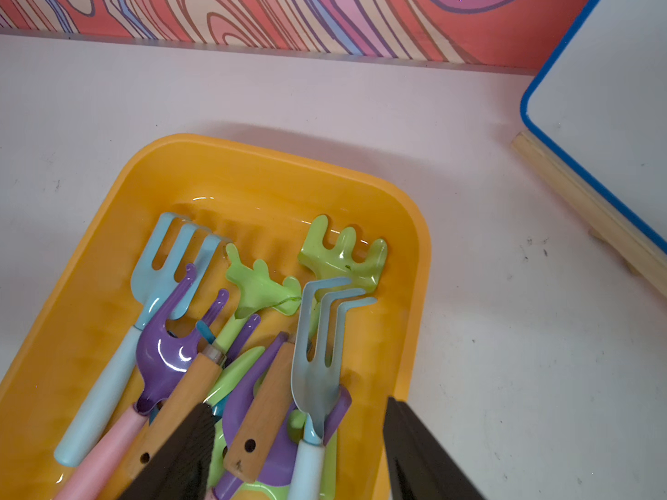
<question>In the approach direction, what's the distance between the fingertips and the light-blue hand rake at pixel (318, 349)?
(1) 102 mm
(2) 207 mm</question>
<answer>(1) 102 mm</answer>
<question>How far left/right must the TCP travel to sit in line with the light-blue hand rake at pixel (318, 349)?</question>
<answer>10 mm right</answer>
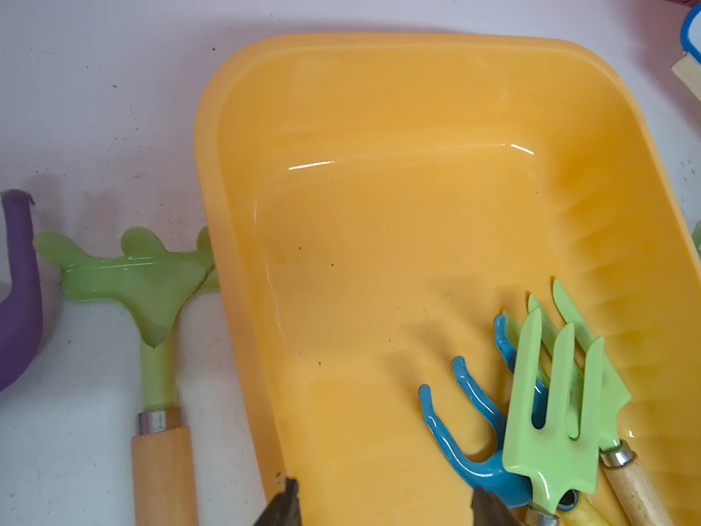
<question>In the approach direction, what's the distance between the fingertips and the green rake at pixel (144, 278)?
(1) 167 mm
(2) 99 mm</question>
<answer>(2) 99 mm</answer>
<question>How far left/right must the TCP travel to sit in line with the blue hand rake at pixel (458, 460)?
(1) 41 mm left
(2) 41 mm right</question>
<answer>(2) 41 mm right</answer>
